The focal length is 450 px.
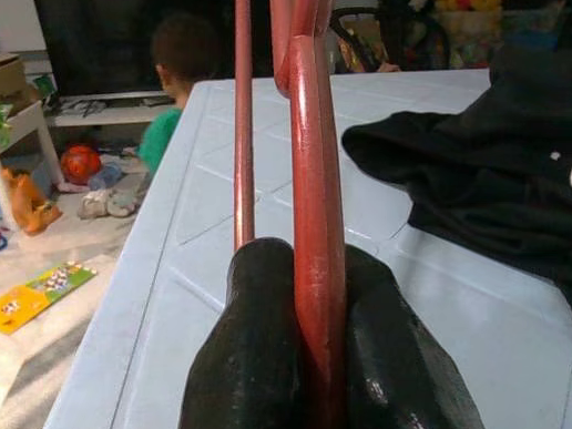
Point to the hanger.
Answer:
[317, 177]

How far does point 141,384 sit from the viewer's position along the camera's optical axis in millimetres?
192

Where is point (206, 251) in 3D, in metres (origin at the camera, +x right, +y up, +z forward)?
(-0.050, -0.024, 0.288)

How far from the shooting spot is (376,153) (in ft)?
1.230

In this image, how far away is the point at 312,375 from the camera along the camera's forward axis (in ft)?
0.210

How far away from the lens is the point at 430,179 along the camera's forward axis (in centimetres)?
31.7

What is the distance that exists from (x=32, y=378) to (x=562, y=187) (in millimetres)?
1220

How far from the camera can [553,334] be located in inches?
8.46

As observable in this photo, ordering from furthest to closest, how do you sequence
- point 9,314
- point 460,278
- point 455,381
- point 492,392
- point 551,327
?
1. point 9,314
2. point 460,278
3. point 551,327
4. point 492,392
5. point 455,381

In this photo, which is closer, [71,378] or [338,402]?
[338,402]

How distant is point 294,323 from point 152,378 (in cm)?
15.3

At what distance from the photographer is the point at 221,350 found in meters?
0.060

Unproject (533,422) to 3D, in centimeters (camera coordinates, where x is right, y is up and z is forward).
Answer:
(9.5, -8.0, 17.3)

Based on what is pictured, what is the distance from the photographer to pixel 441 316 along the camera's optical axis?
0.745ft

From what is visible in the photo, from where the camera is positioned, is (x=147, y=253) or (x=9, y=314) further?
(x=9, y=314)

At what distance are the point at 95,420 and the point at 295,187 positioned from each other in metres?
0.151

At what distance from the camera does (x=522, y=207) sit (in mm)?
259

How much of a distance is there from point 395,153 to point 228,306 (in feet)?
1.028
